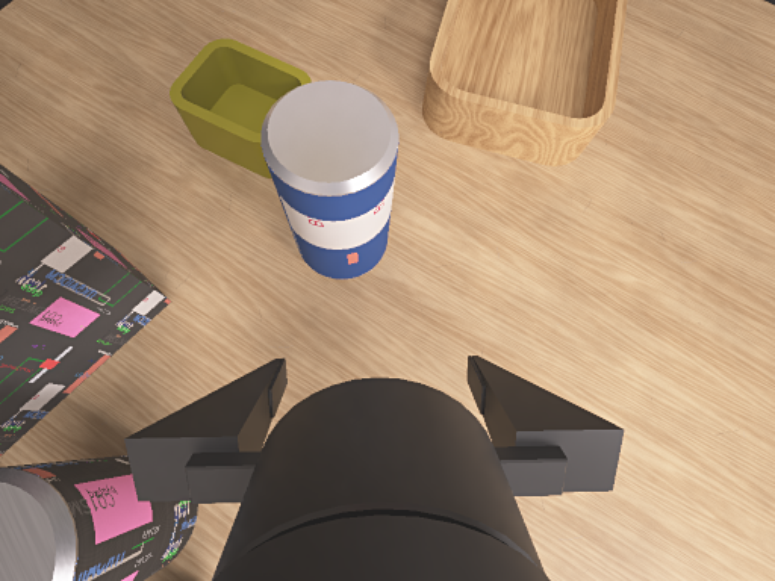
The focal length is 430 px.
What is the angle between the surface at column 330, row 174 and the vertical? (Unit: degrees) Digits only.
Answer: 89
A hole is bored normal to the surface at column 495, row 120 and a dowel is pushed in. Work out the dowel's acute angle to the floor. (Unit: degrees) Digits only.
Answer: 0
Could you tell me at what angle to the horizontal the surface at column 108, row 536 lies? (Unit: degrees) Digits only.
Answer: 90
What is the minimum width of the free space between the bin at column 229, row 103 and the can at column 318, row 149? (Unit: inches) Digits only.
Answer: 1.5
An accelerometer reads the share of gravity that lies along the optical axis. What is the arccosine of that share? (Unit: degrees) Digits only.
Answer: 19
